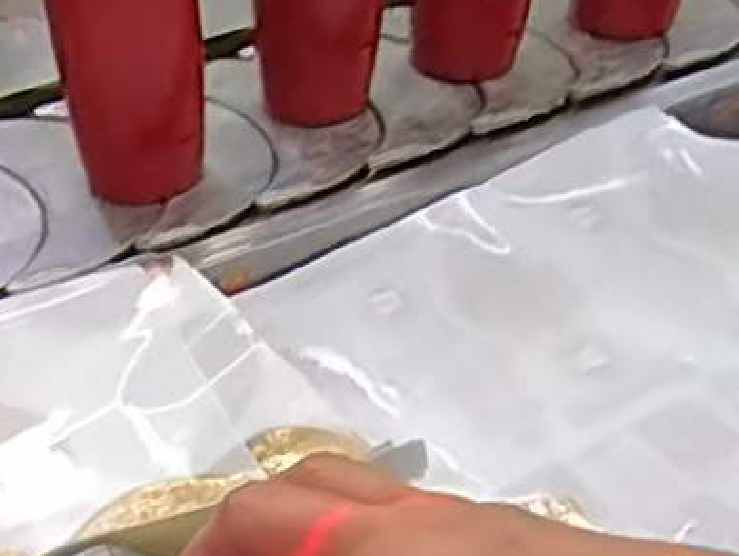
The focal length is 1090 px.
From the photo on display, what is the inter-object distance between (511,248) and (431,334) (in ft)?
0.258

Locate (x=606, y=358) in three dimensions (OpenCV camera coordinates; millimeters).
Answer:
(117, 42, 572)

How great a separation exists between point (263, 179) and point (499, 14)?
20.8cm

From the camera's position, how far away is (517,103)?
727mm

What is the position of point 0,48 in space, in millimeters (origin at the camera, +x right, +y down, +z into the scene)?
(-259, -163, 753)

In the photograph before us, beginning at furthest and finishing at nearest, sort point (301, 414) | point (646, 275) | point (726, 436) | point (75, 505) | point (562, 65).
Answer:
1. point (562, 65)
2. point (646, 275)
3. point (726, 436)
4. point (301, 414)
5. point (75, 505)

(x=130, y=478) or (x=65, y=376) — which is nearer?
(x=130, y=478)

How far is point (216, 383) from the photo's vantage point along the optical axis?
0.462m

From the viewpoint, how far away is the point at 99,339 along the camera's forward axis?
48.3 centimetres

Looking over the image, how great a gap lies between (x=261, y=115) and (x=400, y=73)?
0.107m

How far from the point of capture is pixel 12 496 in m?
0.420

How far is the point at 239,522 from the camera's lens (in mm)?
250

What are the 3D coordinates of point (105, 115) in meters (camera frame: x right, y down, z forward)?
(-0.148, -0.092, 0.607)

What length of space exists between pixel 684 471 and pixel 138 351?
25.3 cm

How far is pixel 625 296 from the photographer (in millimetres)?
619

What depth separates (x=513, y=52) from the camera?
0.775 m

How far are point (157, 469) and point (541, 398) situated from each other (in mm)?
211

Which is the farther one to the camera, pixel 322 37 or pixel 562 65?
pixel 562 65

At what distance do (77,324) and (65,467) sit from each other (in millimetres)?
82

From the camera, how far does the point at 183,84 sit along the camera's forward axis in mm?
612

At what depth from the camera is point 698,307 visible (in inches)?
24.44

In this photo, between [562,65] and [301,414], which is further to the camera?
[562,65]

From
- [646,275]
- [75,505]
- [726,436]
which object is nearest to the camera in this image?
[75,505]
